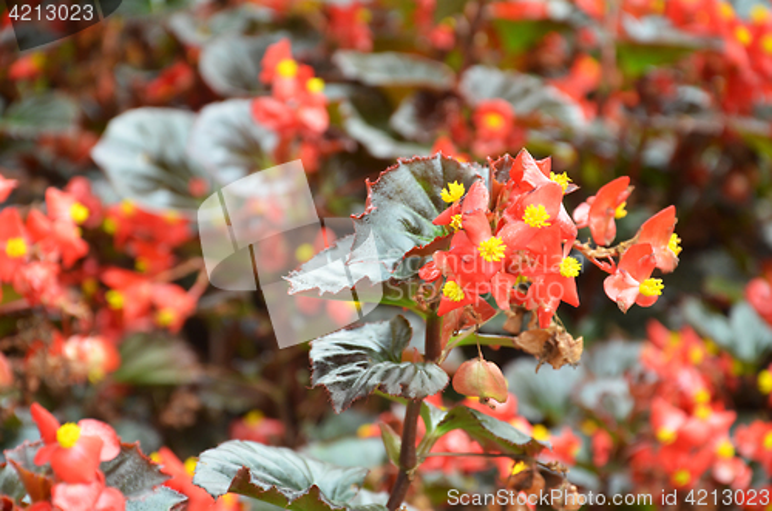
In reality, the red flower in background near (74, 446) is 2 centimeters wide.
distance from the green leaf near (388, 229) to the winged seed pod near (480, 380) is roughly 4 centimeters
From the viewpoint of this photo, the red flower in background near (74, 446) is 25 centimeters away.
